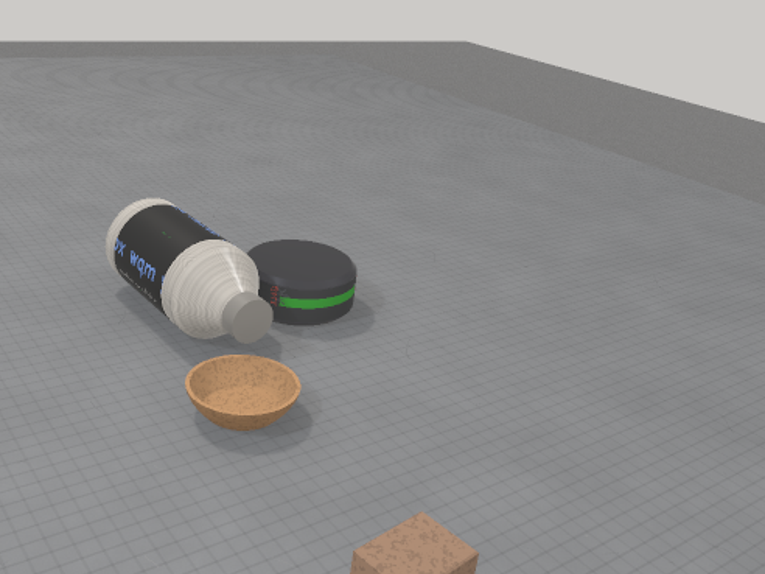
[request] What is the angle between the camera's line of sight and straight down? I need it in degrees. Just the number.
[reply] 66
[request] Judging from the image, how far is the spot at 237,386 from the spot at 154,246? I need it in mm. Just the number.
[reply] 118
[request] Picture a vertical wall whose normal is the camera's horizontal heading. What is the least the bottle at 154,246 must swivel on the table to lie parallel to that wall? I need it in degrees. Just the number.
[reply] 50
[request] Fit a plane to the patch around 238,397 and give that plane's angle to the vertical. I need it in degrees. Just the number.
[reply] 90
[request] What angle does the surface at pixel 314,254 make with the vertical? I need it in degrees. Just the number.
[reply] 90
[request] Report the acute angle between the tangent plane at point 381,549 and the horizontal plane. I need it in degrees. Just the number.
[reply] 0
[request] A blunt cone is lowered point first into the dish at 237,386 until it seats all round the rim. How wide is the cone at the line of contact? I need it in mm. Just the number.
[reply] 61
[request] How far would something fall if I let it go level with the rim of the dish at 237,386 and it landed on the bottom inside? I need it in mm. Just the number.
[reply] 15
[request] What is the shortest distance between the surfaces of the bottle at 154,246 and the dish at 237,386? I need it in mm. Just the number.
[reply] 11
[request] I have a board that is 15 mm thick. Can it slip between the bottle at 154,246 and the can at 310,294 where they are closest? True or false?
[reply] False
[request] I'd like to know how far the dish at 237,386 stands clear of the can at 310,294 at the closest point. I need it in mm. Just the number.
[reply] 77
